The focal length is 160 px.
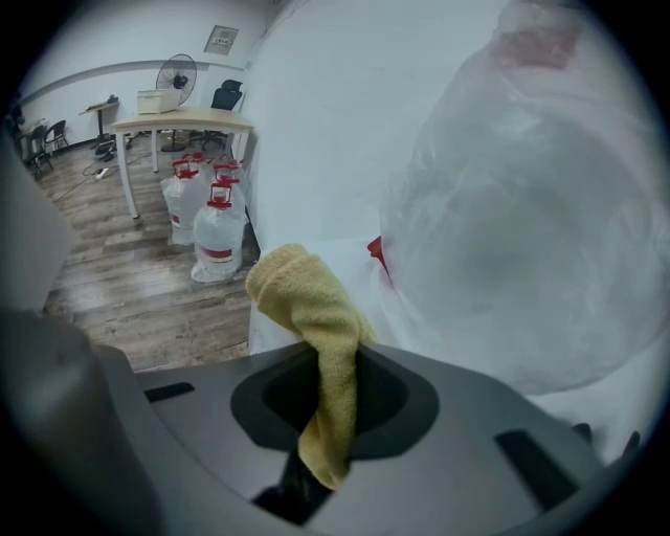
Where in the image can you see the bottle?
(534,220)

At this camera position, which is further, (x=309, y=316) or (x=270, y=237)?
(x=270, y=237)

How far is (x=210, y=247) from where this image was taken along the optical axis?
67.7 cm

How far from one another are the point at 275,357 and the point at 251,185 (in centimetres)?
130.1

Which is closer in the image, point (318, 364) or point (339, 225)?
point (318, 364)

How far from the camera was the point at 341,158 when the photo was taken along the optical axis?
385mm

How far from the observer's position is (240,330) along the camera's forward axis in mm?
730

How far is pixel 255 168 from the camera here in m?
0.943

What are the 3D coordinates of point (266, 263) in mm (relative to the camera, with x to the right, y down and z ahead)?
(-44, -1, 95)

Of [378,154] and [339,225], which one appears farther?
[339,225]

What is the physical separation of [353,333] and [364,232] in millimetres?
294

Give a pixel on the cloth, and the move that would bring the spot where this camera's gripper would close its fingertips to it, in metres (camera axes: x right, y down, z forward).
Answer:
(311,307), offset (-0.008, -0.028, -0.016)

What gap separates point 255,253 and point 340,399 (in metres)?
1.137

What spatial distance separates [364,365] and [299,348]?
0.039 metres

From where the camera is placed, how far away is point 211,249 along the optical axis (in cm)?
68.7

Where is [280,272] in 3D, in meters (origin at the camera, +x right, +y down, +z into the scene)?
(-0.034, 0.005, 0.091)

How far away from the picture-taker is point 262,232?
94.2 cm

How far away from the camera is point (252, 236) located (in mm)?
1103

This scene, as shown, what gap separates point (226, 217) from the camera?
643mm
